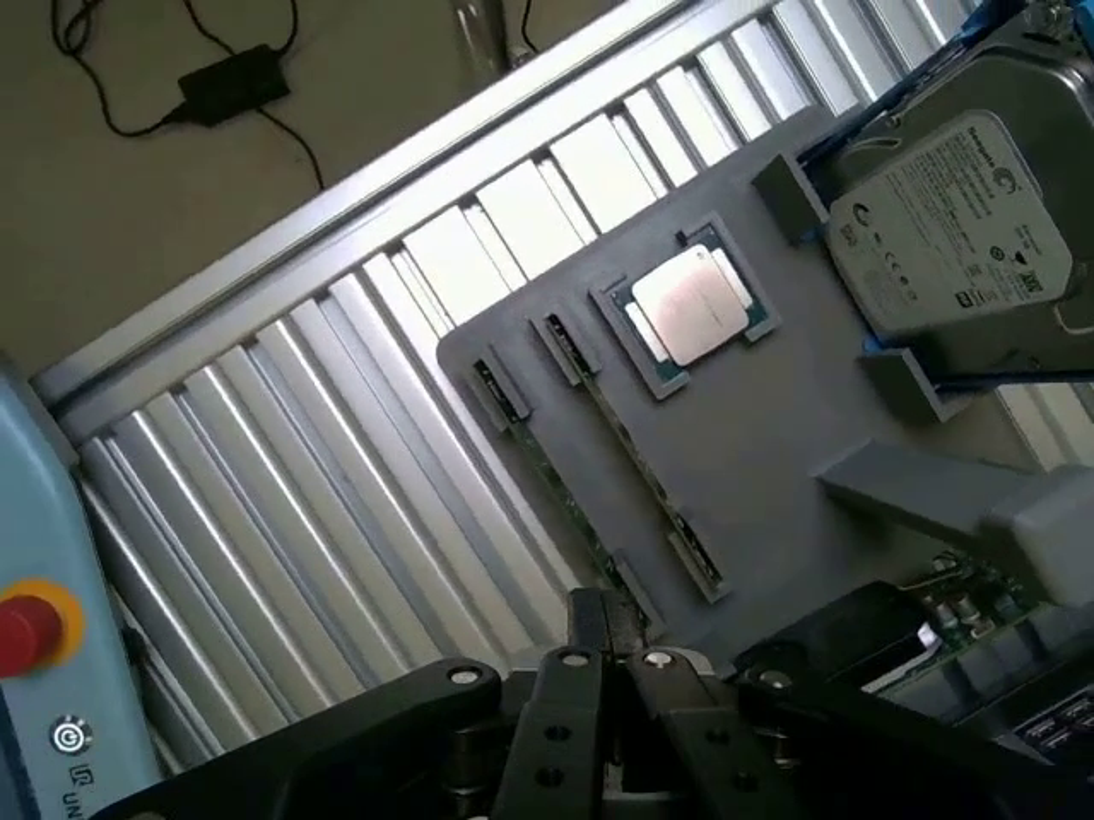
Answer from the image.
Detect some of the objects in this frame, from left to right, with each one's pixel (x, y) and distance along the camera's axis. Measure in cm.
- black power adapter: [250, 79]; 112.3 cm
- green circuit board: [529, 445]; 29.8 cm
- green circuit board: [679, 533]; 28.6 cm
- silver CPU processor: [693, 303]; 28.8 cm
- gray plastic tray: [737, 443]; 30.5 cm
- silver hard drive: [961, 226]; 21.2 cm
- green circuit board: [966, 600]; 24.2 cm

